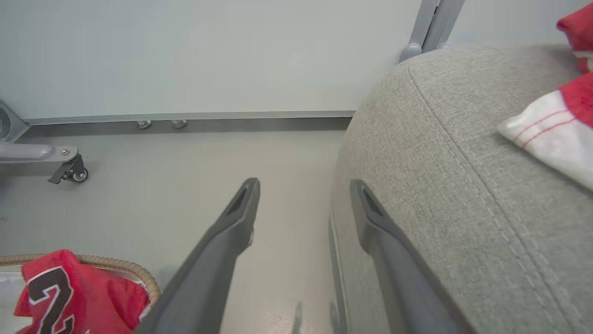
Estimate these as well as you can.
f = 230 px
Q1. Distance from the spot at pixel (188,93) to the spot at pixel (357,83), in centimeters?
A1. 38.3 centimeters

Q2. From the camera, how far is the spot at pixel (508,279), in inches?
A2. 3.6 inches

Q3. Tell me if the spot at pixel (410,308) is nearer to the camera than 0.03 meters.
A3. No

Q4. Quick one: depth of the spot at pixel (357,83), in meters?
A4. 0.506 meters

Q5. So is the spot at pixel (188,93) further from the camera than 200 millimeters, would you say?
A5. Yes

